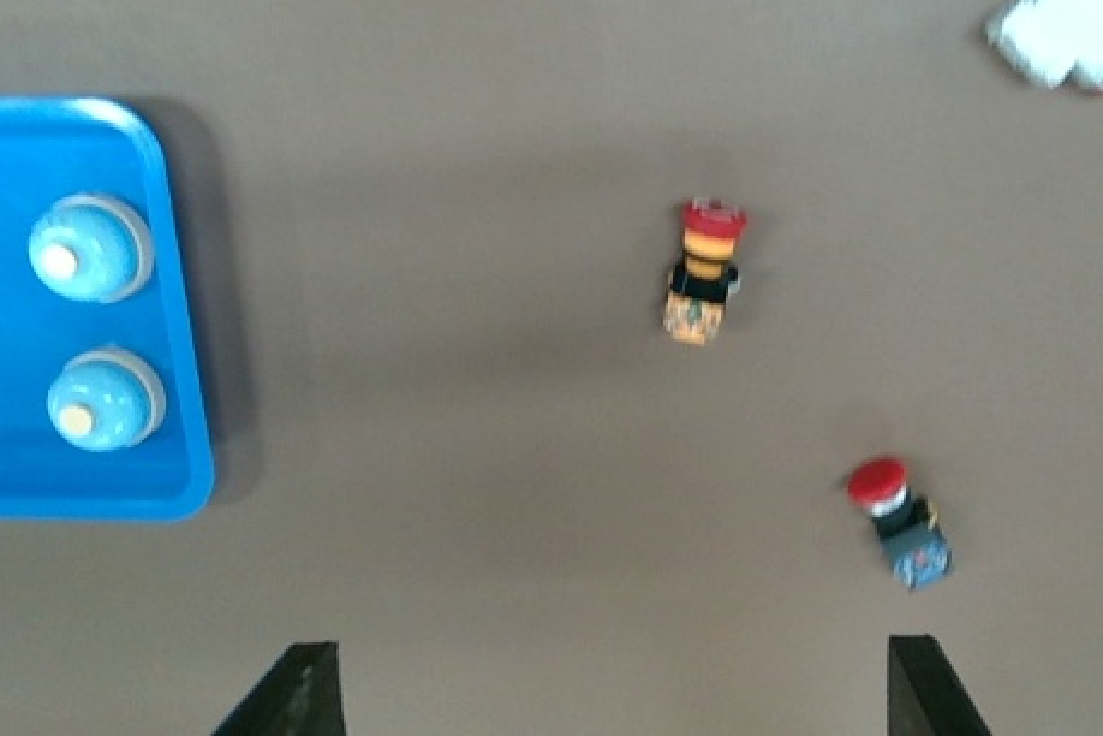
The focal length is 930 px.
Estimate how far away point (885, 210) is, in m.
0.541
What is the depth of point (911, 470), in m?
0.586
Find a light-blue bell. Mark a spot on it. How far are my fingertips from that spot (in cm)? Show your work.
Where the fingertips would meet: pixel (614, 655), depth ≈ 16.4 cm
Light-blue bell: pixel (90, 246), depth ≈ 53.2 cm
Forward = object depth − fingertip depth = 53.2 − 16.4 = 36.8 cm
Right of the fingertips ≈ -32.7 cm
Down from the fingertips ≈ -10.0 cm
Distance = √(forward² + right² + down²) = √(36.8² + (-32.7)² + (-10.0)²) = 50.2 cm
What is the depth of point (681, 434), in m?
0.587
